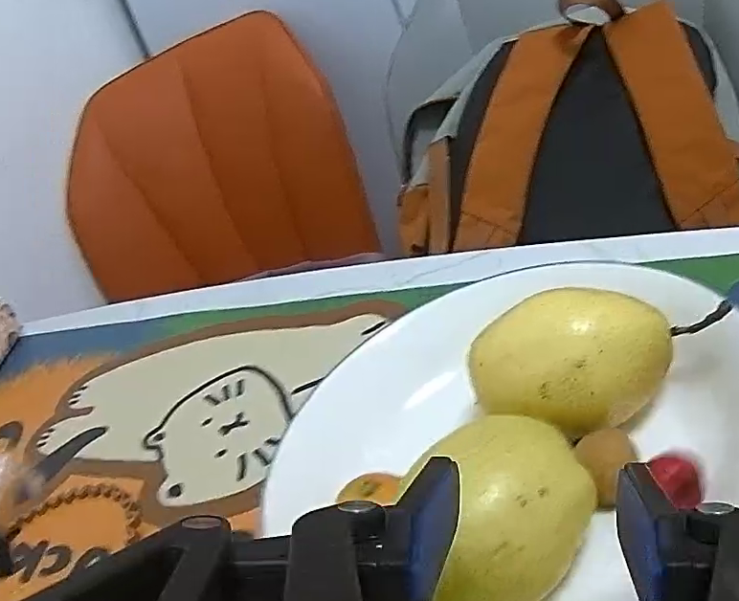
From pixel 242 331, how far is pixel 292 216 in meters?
0.61

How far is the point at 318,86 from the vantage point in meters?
0.97

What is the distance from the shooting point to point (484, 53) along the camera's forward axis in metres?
0.74

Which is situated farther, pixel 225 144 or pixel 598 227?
pixel 225 144

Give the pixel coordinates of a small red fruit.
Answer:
[680, 475]

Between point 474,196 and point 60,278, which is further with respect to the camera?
point 60,278

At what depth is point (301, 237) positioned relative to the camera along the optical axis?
3.597 feet

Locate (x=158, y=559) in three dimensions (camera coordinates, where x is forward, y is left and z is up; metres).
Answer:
(0.090, 0.030, -0.034)

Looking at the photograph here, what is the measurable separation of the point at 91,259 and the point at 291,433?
2.938 feet

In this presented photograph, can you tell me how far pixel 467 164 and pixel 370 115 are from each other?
1.505 feet

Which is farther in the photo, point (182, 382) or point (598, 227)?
point (598, 227)

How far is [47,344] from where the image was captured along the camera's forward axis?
660 mm

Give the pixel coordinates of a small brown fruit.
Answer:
(603, 456)

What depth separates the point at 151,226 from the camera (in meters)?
1.11

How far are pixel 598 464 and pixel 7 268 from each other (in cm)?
98.0

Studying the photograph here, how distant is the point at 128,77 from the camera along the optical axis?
1.10 m

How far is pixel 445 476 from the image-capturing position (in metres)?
0.12

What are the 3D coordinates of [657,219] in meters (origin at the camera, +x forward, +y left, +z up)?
(0.556, -0.236, 0.068)

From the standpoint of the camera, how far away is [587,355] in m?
0.25
